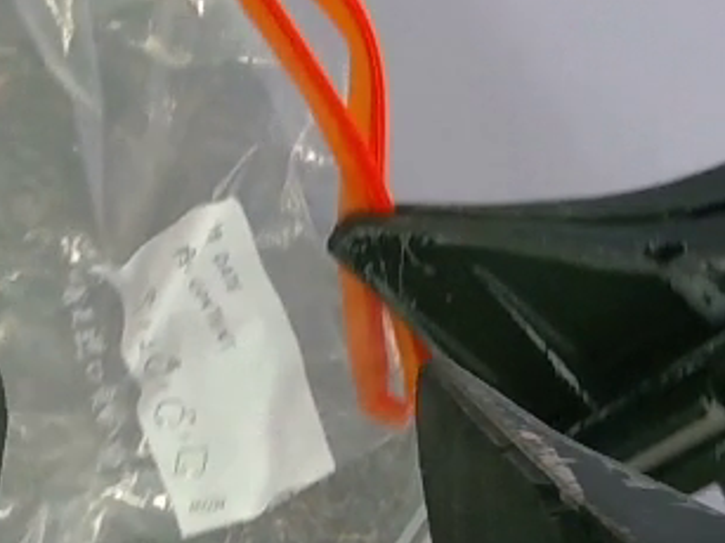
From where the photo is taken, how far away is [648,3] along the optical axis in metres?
0.62

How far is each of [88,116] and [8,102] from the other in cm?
5.9

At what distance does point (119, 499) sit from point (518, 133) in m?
0.39

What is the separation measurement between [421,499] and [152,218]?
0.31m

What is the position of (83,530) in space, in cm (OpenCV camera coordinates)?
(-12.9, 12.0, 41.5)

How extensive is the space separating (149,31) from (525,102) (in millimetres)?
265

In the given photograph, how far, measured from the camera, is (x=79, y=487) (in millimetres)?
420

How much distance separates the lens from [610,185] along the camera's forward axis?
0.66 m

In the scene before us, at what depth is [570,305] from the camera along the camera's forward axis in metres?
0.24

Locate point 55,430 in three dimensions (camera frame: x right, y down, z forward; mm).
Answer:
(-143, 75, 417)

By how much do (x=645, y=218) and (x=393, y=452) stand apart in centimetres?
47.1

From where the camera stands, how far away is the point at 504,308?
24.4 cm

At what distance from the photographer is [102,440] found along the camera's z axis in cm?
44.1

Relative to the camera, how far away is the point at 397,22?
0.68m

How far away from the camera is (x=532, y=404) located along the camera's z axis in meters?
0.25

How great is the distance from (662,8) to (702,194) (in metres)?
0.42

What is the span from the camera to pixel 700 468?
0.23m

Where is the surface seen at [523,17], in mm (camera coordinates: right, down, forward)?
(107, -174, 651)
